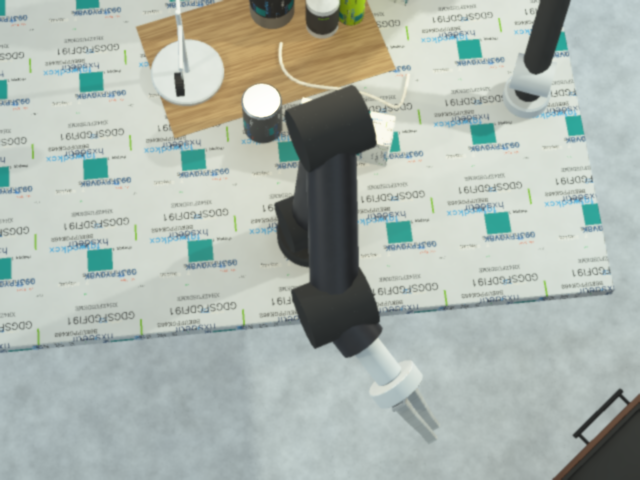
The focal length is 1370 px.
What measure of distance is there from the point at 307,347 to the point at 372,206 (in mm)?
779

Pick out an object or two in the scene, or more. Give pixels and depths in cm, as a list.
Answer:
- can (262, 113): 248.8 cm

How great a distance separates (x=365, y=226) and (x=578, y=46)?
1269mm

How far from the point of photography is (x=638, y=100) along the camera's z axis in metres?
3.494

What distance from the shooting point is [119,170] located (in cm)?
256.6

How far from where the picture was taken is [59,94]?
2.623m

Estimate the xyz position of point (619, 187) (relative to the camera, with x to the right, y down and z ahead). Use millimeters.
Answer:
(745, -131, 3405)

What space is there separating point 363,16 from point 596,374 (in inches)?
43.01

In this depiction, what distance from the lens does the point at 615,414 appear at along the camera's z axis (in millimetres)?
3193

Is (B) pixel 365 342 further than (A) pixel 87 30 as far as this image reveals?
No

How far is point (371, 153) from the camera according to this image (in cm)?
253.3

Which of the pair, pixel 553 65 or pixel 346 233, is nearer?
pixel 346 233

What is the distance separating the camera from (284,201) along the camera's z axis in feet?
7.913

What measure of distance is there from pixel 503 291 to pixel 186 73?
2.404 feet

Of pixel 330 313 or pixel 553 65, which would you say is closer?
pixel 330 313

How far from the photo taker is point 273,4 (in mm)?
2593

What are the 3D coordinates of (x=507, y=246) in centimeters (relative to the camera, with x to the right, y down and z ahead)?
(34.5, 1.2, 251.8)

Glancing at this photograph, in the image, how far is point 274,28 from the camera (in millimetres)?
2676
